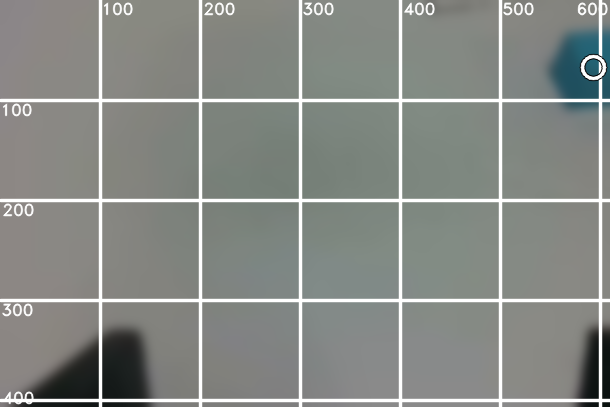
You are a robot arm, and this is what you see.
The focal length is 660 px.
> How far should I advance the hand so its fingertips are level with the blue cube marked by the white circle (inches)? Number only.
13.3
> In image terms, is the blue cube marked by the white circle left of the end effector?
No
